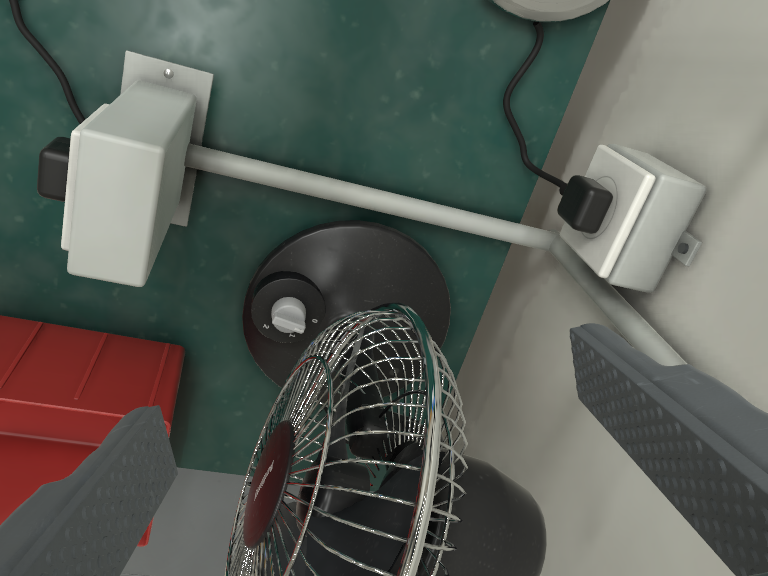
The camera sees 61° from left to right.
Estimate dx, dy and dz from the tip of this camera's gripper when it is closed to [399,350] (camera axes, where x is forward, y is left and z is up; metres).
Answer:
(0.456, -0.020, -0.028)

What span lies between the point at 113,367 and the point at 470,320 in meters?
0.353

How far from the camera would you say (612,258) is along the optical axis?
48.8 centimetres

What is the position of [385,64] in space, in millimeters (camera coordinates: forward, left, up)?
(558, -1, 192)

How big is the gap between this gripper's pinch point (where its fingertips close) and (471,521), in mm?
232

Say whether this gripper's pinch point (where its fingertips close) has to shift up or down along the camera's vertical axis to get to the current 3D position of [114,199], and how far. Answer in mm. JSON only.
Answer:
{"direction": "up", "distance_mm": 91}

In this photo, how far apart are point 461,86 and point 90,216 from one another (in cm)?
33.0

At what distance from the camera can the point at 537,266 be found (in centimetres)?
70.0

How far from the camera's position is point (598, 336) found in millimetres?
188

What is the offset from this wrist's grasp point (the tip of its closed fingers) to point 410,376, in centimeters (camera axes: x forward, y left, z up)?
(48.7, -3.2, -5.8)

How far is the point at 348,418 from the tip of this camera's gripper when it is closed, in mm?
312

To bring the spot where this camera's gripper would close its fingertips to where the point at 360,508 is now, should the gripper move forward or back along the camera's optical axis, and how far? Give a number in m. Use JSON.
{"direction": "forward", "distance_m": 0.181}

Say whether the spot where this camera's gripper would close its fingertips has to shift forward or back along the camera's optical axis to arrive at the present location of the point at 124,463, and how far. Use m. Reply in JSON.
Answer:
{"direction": "back", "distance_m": 0.035}

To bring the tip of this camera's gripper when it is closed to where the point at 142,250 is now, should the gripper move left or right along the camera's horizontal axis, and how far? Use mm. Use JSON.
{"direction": "left", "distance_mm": 154}

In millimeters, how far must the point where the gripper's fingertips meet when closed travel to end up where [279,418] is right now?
256

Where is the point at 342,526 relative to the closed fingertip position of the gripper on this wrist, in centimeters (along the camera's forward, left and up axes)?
(17.4, 2.0, -10.3)

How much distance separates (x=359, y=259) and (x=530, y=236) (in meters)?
0.167

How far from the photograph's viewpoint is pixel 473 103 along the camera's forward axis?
22.98 inches

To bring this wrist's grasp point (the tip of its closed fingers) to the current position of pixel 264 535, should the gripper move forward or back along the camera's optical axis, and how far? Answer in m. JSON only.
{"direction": "forward", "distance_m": 0.170}

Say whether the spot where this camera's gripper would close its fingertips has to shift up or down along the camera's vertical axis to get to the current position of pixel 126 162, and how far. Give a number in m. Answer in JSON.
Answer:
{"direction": "up", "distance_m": 0.113}
